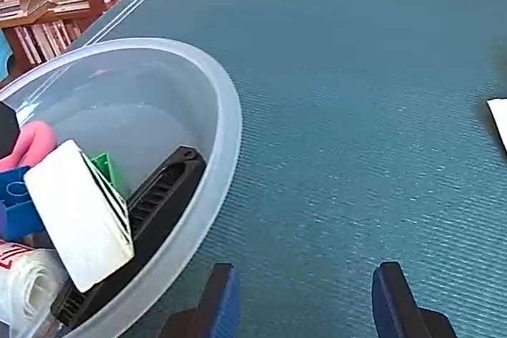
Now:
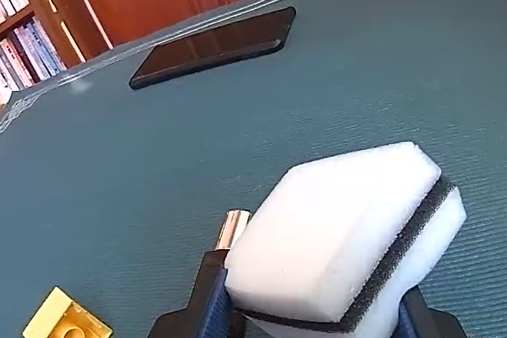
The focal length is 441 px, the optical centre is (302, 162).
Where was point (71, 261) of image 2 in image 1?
[453, 87]
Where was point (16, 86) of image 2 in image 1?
out of view
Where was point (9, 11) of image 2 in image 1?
out of view
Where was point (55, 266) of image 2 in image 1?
[426, 85]
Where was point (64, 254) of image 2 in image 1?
[437, 78]
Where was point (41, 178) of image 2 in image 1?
out of view
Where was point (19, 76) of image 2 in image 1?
out of view
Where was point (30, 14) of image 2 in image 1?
out of view
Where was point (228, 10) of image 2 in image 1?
out of view
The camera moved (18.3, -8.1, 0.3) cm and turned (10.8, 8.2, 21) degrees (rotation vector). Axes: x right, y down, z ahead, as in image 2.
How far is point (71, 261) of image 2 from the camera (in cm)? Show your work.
In image 1: (453, 87)
Lens distortion: too large to triangulate
Depth ≈ 24.5 cm
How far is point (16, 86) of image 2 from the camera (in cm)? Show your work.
In image 1: out of view, so can't triangulate
Depth ≈ 124.6 cm
